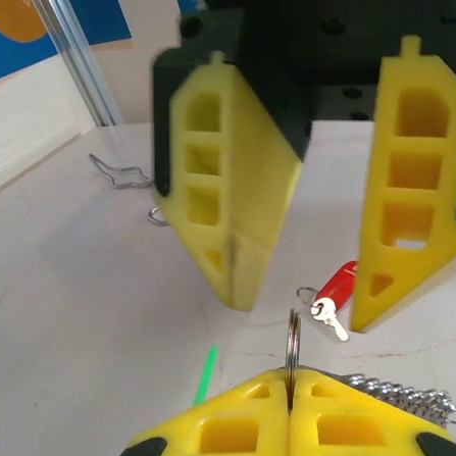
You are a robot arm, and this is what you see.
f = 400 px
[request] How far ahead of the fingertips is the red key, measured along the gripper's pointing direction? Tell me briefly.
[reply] Approx. 0.182 m.
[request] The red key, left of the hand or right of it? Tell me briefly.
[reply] Right!
